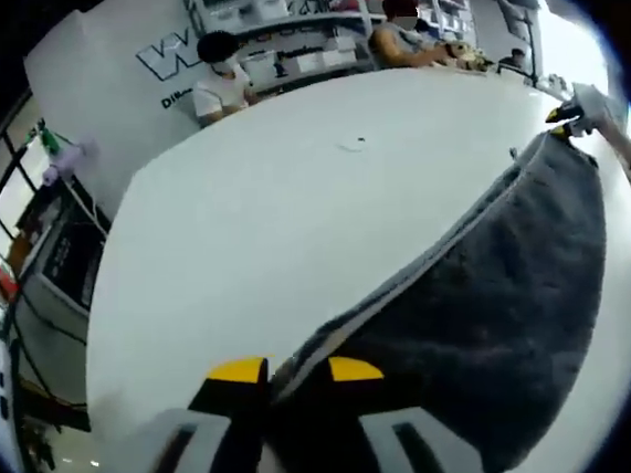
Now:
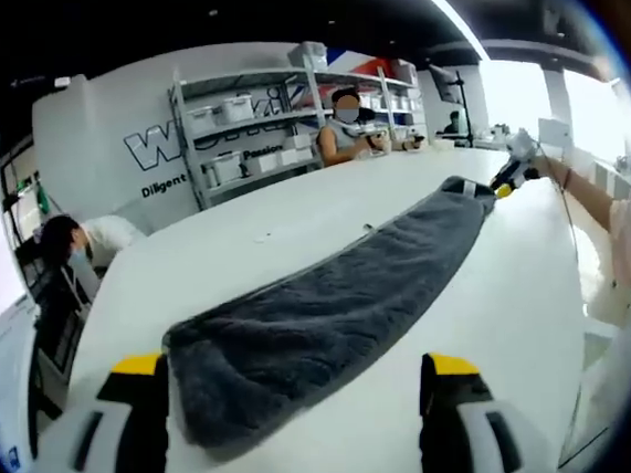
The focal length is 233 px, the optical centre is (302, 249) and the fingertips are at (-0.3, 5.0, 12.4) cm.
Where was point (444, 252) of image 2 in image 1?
[596, 236]
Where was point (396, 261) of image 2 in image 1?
[564, 234]
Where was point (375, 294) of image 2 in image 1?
[566, 289]
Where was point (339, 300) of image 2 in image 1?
[539, 295]
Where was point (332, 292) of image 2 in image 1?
[527, 279]
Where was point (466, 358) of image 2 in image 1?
out of view
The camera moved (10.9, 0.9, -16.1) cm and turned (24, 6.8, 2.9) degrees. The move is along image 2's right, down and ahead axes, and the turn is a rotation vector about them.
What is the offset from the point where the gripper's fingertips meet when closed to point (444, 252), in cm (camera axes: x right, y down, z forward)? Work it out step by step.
In image 1: (596, 236)
Lens distortion: too large to triangulate
Depth ≈ 28.5 cm
Right of the camera ≈ 20.2 cm
Down from the camera ≈ 0.4 cm
From the fingertips = (right, down, depth) - fingertips = (20.2, 0.4, 28.5) - (-0.3, 5.0, 12.4) = (20.5, -4.6, 16.1) cm
Between the fingers? no
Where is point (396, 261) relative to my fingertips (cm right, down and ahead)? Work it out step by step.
In image 1: (564, 234)
Lens distortion: too large to triangulate
Depth ≈ 29.3 cm
Right of the camera ≈ 12.5 cm
Down from the camera ≈ 1.5 cm
From the fingertips = (right, down, depth) - fingertips = (12.5, 1.5, 29.3) - (-0.3, 5.0, 12.4) = (12.8, -3.5, 16.9) cm
Between the fingers? no
